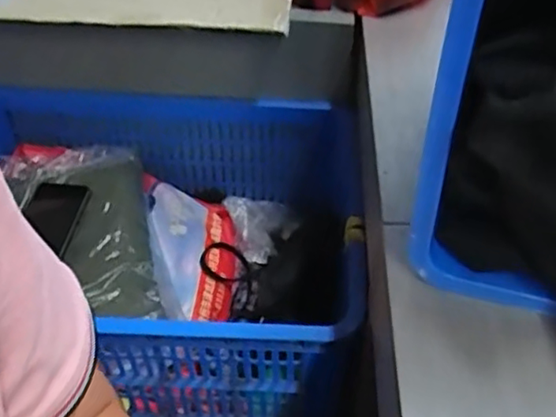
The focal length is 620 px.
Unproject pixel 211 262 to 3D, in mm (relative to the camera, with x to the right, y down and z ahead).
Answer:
(-96, 78, 928)

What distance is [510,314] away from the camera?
48.8 centimetres

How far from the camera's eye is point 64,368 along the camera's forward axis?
1.010 ft

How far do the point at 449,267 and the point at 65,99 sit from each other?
2.204 ft

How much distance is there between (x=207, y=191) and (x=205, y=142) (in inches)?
3.72

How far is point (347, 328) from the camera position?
645mm

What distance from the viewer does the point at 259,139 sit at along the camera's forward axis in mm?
950

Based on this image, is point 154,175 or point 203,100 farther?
point 154,175

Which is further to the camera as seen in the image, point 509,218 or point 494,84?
point 509,218

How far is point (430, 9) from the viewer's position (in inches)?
31.97

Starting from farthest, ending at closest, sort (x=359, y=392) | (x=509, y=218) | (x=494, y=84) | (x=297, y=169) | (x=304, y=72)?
(x=297, y=169) > (x=304, y=72) > (x=359, y=392) > (x=509, y=218) > (x=494, y=84)

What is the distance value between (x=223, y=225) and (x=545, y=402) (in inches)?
25.14

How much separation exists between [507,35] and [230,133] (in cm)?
57.4

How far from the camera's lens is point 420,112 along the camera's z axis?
0.653 meters

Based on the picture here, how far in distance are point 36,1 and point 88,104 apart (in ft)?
0.521

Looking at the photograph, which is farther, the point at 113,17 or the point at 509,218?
the point at 113,17

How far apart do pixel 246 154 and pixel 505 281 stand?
1.827ft

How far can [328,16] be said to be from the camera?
82.6 centimetres

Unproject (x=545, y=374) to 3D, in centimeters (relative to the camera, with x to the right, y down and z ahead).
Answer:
(19.6, 12.1, 44.9)

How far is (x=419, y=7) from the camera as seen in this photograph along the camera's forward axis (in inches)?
32.92

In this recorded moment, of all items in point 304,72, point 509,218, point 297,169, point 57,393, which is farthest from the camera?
point 297,169

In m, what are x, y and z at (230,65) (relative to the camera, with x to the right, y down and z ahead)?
(-0.065, -0.197, 0.842)

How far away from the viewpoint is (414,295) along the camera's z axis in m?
0.507
